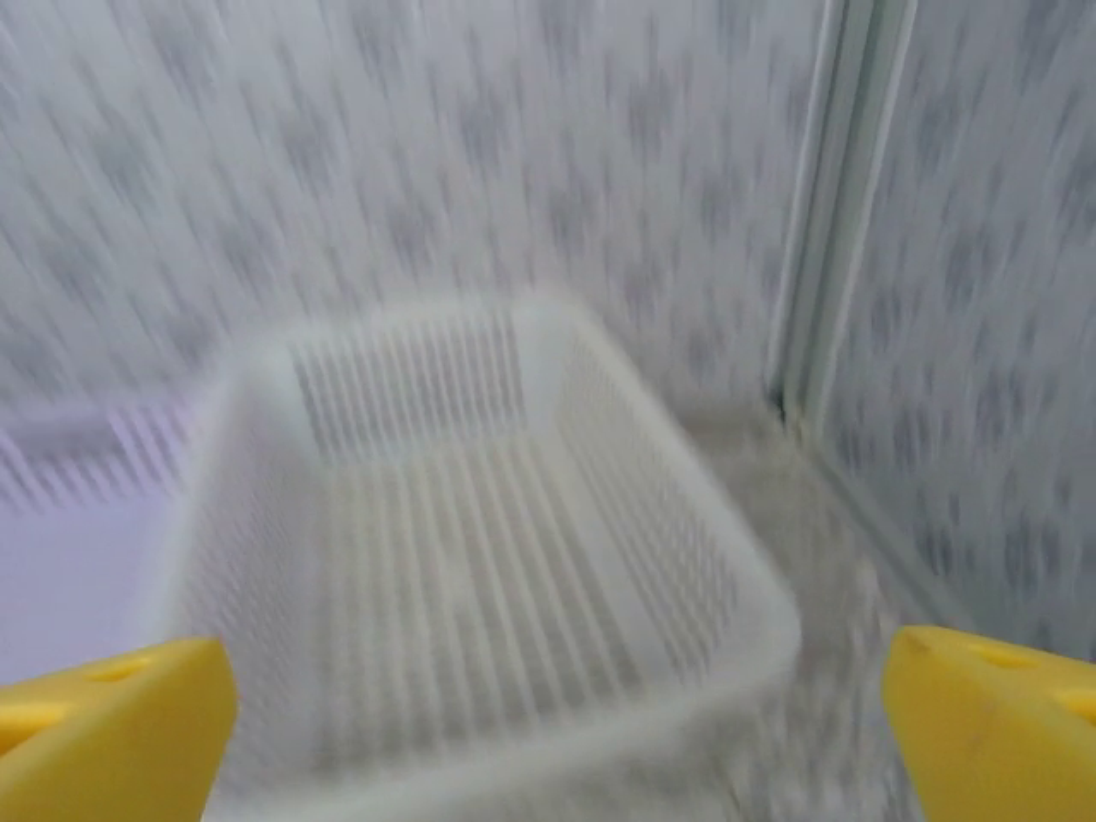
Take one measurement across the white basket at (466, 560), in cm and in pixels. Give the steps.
True span ~ 26.0 cm
Opposite edges: (154, 629), (710, 474)
Apparent span = sqrt((710 - 154)**2 + (629 - 474)**2) = 577 px
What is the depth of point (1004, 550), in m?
0.40
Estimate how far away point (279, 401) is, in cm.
47.9
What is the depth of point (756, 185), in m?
0.51
